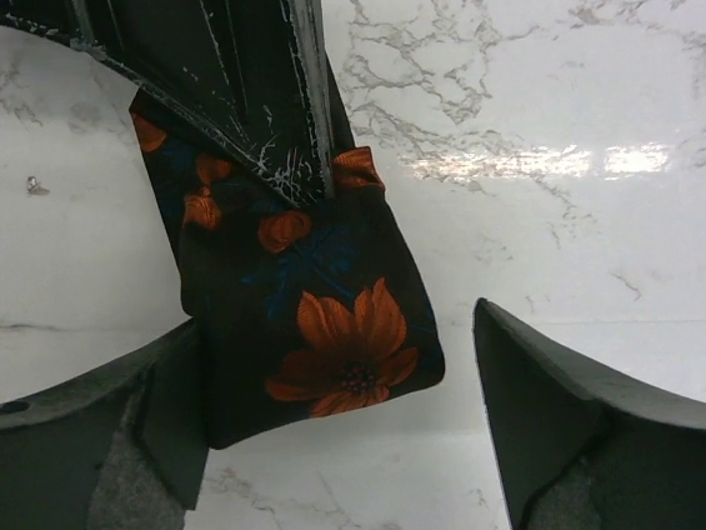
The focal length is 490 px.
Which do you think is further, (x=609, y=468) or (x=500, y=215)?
(x=500, y=215)

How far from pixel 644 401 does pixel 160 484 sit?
3.53 inches

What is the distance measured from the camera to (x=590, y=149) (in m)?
0.177

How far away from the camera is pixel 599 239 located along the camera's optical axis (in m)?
0.177

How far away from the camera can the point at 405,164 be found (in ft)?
0.591

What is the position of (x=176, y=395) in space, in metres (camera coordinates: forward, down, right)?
(0.106, 0.028, -0.038)

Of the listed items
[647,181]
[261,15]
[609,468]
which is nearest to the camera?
[609,468]

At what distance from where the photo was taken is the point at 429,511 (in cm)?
18.1

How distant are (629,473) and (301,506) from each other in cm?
14.4

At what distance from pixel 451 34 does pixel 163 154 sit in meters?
0.113

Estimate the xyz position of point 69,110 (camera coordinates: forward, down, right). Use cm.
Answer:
(18.6, -5.9, -10.8)

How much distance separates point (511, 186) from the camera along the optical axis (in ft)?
0.586

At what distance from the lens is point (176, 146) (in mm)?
168

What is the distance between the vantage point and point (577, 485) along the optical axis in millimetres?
81

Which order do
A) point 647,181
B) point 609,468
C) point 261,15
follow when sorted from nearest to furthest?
point 609,468
point 261,15
point 647,181

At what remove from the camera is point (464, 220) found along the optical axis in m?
0.179

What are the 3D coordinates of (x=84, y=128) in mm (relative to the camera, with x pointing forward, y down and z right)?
(186, -52, -102)

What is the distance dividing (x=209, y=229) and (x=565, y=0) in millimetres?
152

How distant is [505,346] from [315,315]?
48 mm

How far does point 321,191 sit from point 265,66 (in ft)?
0.129

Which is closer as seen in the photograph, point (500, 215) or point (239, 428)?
point (239, 428)

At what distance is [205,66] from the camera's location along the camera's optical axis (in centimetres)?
13.9
